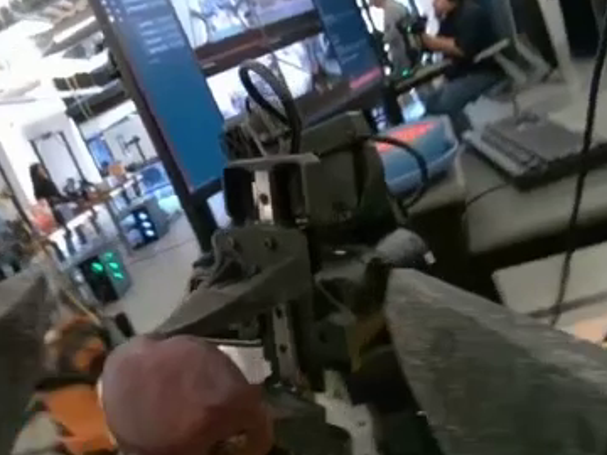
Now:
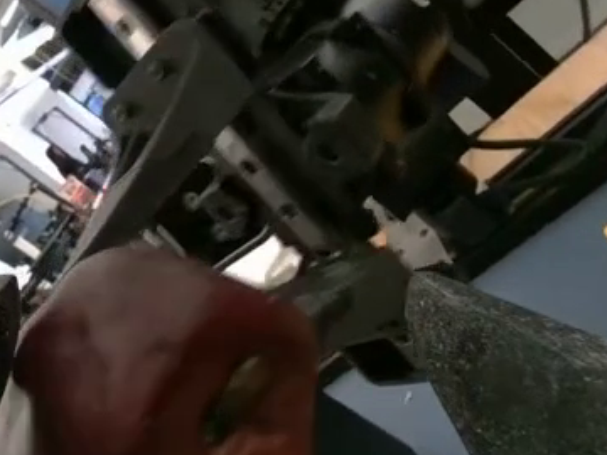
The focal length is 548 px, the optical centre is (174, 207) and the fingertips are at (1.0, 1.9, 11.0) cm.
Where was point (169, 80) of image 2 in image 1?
[273, 253]
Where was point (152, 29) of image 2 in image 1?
[277, 209]
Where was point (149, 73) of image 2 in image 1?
[263, 240]
